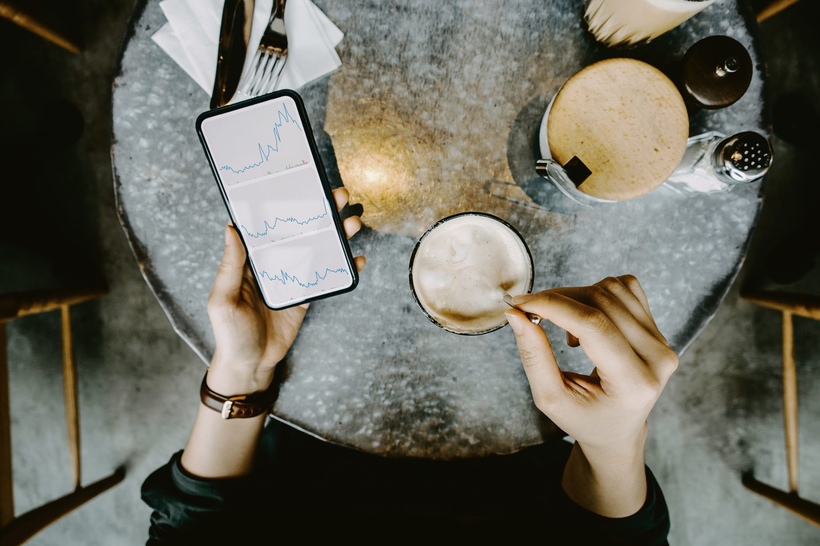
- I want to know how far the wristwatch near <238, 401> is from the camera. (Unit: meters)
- about 0.380 meters
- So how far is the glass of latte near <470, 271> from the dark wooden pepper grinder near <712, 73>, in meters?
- about 0.211 meters
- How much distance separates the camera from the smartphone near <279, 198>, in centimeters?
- about 34.1 centimeters
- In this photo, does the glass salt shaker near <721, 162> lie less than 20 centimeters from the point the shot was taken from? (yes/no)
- no
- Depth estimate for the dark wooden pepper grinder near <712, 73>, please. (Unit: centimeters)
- about 32.7 centimeters
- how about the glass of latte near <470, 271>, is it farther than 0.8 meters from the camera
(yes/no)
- no
